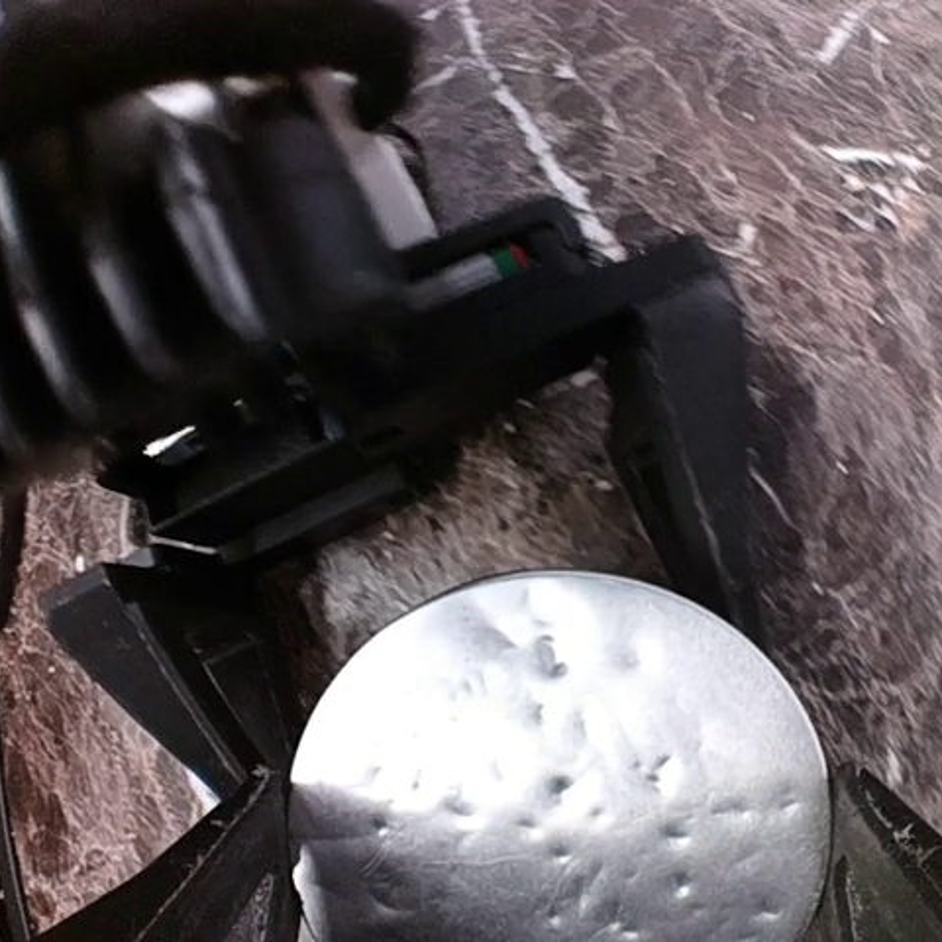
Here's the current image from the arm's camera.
Need depth of the round grey lid at 562,756 from the camera. I need it in meters. A rough figure will do. Just the number.
0.09
Would you say the end effector should go up or down, in its camera view, to point directly at the round grey lid at 562,756?
up
